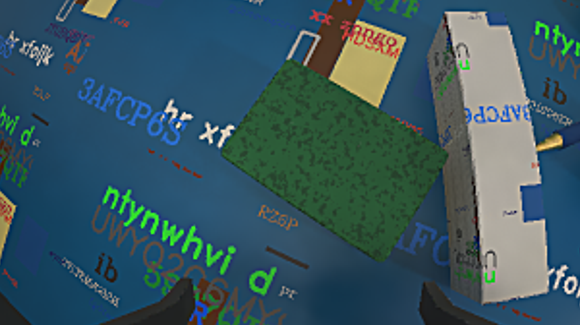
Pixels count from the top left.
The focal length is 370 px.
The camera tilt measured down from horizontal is 76°.
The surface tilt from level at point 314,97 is 0°.
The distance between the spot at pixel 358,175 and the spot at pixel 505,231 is 73 mm.
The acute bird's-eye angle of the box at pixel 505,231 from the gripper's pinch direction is 87°.
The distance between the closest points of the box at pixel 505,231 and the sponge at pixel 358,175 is 6 mm.
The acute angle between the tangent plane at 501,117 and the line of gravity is 90°.
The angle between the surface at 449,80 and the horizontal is 89°.
